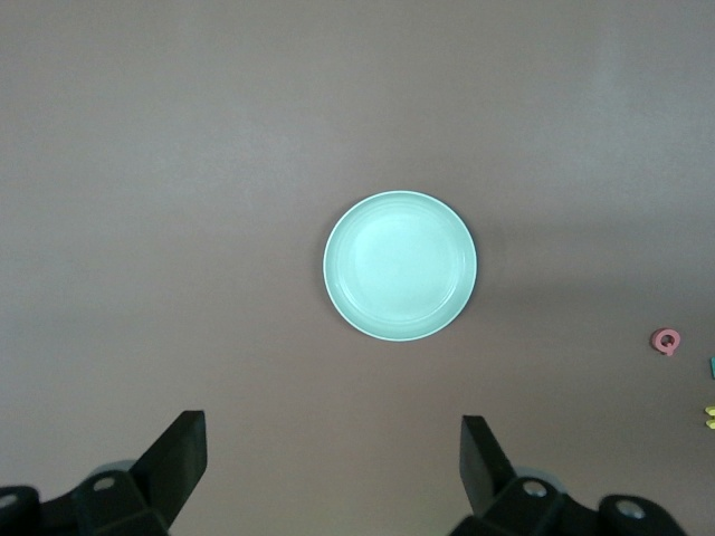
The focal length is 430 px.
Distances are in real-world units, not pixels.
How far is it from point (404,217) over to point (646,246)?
Approximately 12.8in
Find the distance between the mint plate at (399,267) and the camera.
Approximately 23.1in
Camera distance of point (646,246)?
Approximately 22.6in
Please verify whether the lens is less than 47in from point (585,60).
Yes
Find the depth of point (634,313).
Approximately 23.2in
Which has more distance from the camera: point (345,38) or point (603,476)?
Point (603,476)
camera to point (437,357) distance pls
Approximately 24.1in
